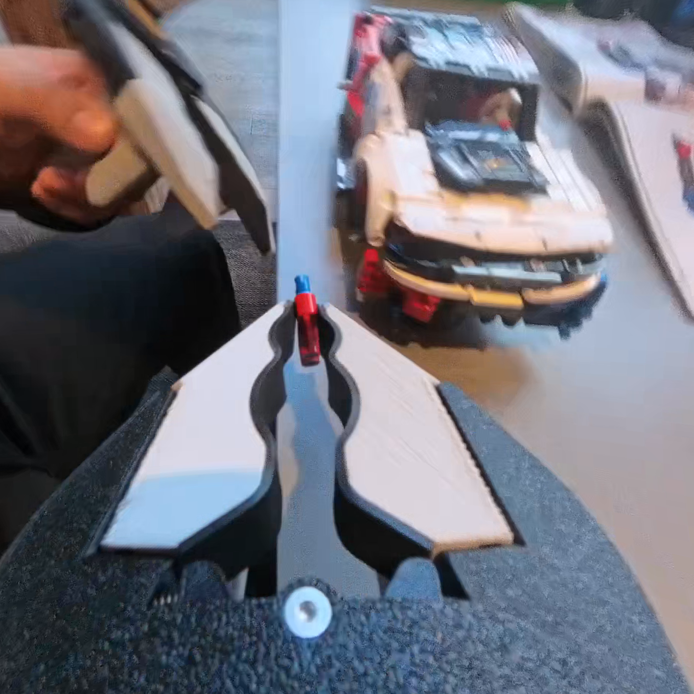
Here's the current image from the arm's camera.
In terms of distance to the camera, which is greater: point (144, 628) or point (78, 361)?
point (78, 361)

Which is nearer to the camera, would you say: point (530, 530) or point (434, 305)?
point (530, 530)

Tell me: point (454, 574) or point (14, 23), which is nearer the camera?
point (454, 574)

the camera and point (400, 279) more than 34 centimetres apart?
no

